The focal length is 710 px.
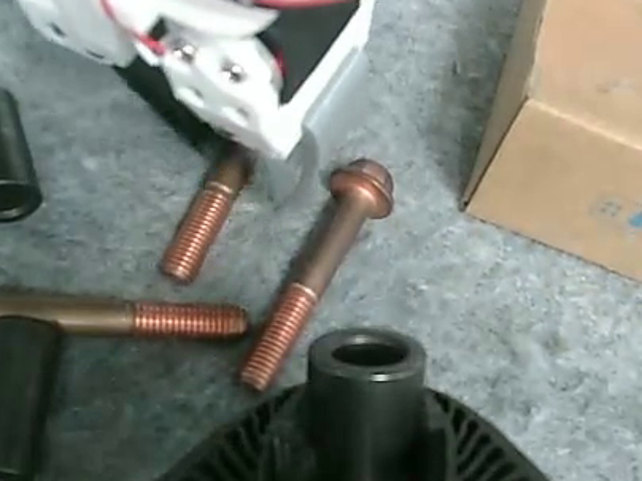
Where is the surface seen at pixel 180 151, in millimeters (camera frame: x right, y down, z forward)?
(-41, -26, 217)

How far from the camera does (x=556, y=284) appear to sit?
21.3 centimetres

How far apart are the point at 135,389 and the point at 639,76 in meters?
0.216

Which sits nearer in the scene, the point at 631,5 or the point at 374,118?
the point at 374,118

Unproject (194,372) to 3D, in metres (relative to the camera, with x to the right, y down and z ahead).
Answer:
(-0.031, 0.033, 0.181)

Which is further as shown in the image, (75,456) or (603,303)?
(603,303)

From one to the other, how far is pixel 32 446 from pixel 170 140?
0.320 feet

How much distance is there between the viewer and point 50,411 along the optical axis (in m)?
0.172

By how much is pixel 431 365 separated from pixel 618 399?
5.5cm

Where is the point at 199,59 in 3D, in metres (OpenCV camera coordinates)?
(-0.025, -0.038, 0.156)

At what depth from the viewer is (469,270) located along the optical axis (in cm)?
21.0

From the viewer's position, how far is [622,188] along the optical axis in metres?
0.190

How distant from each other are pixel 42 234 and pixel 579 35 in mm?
207

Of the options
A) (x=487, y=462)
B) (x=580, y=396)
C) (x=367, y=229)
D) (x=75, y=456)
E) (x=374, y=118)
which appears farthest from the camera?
(x=374, y=118)

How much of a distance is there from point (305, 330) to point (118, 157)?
74 mm

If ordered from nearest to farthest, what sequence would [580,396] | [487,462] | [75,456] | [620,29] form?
1. [487,462]
2. [75,456]
3. [580,396]
4. [620,29]

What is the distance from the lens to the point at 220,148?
218mm

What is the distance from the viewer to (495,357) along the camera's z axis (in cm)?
19.5

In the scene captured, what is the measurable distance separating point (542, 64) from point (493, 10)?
0.105 feet

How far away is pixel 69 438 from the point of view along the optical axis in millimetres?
169

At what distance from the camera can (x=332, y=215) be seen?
21.4cm

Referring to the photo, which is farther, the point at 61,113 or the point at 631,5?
the point at 631,5

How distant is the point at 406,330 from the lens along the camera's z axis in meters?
0.196
